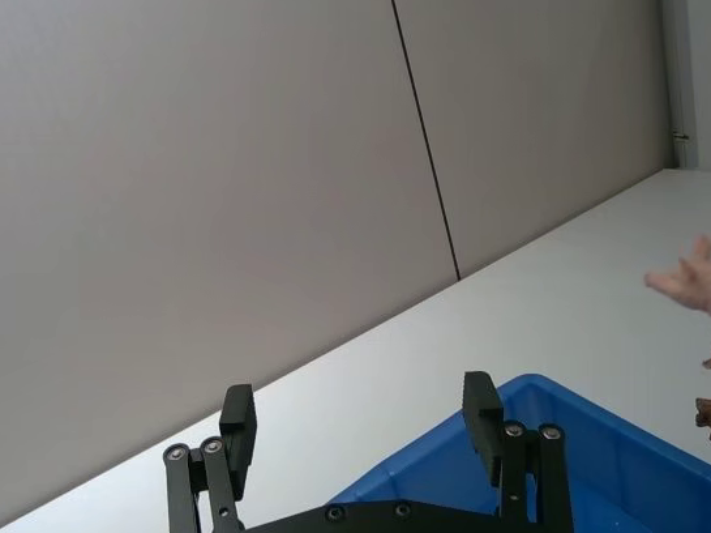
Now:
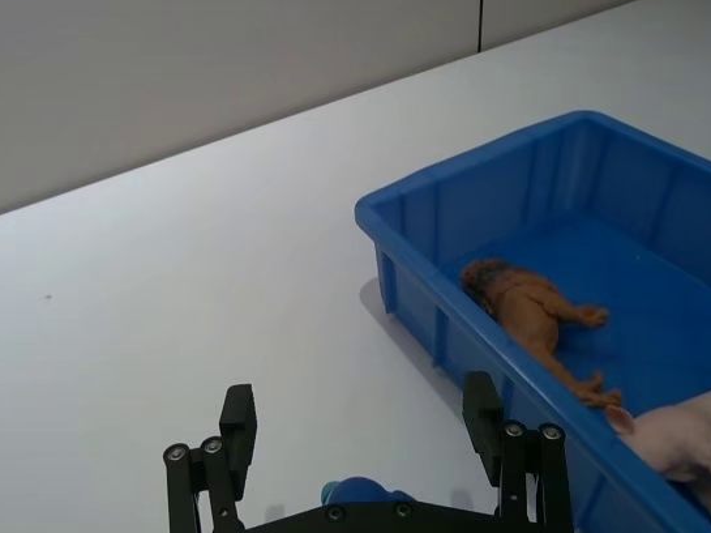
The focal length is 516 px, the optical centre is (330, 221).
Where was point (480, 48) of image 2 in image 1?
[459, 275]
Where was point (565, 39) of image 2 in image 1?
[538, 253]
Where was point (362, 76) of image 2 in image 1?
[351, 324]
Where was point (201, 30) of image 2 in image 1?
[196, 319]
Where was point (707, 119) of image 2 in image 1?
[677, 333]
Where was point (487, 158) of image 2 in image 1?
[435, 448]
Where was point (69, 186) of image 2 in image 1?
[84, 479]
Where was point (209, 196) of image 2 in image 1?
hidden
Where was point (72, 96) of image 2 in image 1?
[85, 397]
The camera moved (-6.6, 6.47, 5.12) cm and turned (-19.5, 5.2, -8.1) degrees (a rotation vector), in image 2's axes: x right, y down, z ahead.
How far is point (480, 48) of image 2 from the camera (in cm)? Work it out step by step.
In image 1: (459, 275)
Lens distortion: small
With the camera's turn undone = (459, 275) rotated by (19.5, -5.2, 8.1) degrees = (415, 113)
Shift in x = 415 - 480 = -65 px
Pixels from centre = 415 - 330 = 85 px
Depth = (focal length · move right - pixels from centre · move ahead) / shift = (516 · (-6.6) - 85 · 5.12) / (-65) = (-3405.6 - 435.2) / (-65) = -3840.8 / (-65) = 59.1 cm
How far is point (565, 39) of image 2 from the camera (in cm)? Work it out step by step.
In image 1: (538, 253)
Lens distortion: small
With the camera's turn undone = (538, 253) rotated by (19.5, -5.2, 8.1) degrees = (496, 102)
Shift in x = 496 - 565 = -69 px
Pixels from centre = 496 - 330 = 166 px
Depth = (focal length · move right - pixels from centre · move ahead) / shift = (516 · (-6.6) - 166 · 5.12) / (-69) = (-3405.6 - 849.92) / (-69) = -4255.52 / (-69) = 61.7 cm
